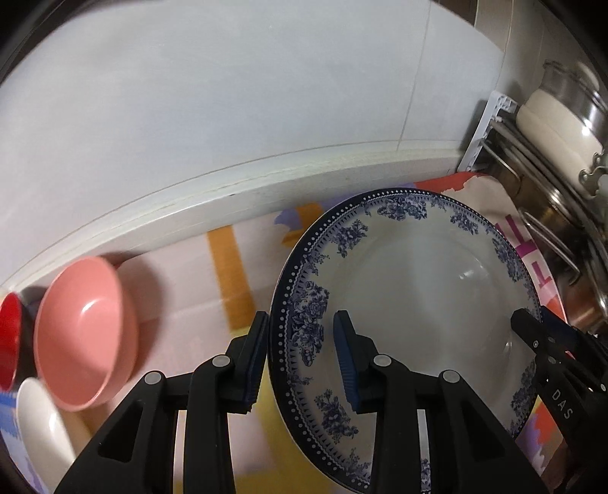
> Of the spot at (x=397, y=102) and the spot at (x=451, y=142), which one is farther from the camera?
The spot at (x=451, y=142) is the farther one.
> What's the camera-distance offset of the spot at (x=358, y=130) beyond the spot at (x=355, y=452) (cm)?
12.5 centimeters more distance.
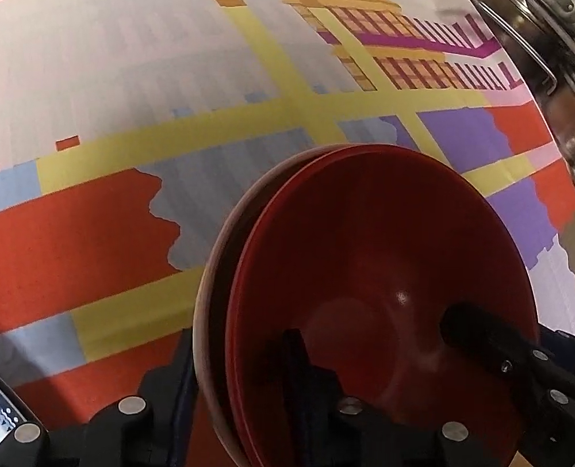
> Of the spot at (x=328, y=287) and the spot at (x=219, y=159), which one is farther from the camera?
The spot at (x=219, y=159) is the farther one.
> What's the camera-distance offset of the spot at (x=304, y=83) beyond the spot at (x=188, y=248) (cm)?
7.3 centimeters more distance.
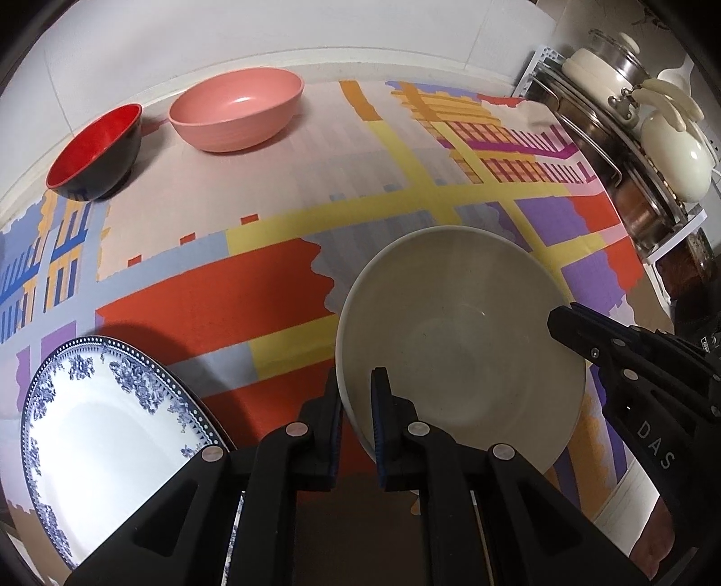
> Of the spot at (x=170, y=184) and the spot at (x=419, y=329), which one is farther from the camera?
The spot at (x=170, y=184) is the farther one.
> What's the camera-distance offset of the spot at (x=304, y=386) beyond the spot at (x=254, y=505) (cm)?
10.0 centimeters more distance.
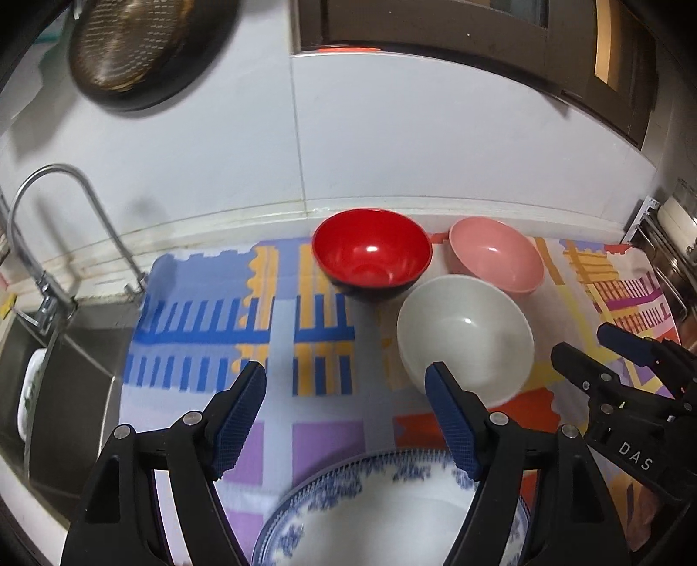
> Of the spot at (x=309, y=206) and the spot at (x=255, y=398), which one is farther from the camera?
The spot at (x=309, y=206) is the farther one.
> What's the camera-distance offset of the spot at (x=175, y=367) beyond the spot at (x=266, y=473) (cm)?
6.0 centimeters more distance.
